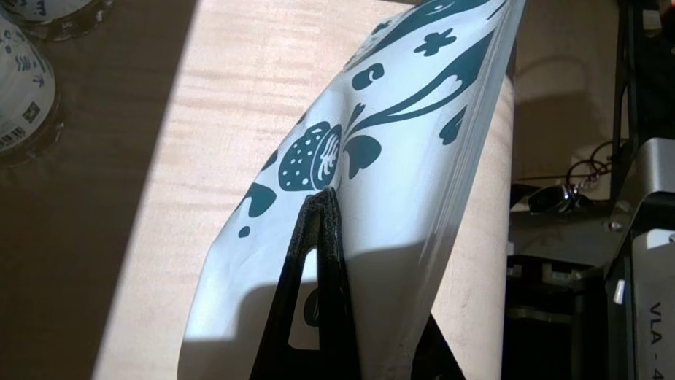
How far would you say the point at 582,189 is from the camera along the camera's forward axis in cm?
55.1

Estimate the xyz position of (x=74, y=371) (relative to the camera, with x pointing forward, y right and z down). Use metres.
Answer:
(0.217, -0.129, 0.089)

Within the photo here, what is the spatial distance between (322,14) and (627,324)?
36.3cm

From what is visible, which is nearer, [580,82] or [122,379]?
[122,379]

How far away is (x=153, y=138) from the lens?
10.36 inches

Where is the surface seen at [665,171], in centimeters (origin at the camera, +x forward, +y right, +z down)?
(43.8, 28.5, -1.6)

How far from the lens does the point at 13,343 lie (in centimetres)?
21.9

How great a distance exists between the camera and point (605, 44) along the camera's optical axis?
1304mm

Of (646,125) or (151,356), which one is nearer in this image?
(151,356)

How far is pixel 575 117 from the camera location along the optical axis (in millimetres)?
1218

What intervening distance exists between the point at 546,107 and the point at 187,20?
1107 millimetres

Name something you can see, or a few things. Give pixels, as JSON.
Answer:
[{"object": "bag", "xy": [413, 173]}]

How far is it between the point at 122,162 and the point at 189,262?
2.76 inches

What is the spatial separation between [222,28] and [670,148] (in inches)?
15.74

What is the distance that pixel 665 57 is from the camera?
1.606 ft

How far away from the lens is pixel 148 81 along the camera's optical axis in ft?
0.903

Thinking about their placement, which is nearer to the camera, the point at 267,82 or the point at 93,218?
the point at 93,218

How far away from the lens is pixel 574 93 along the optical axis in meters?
1.240
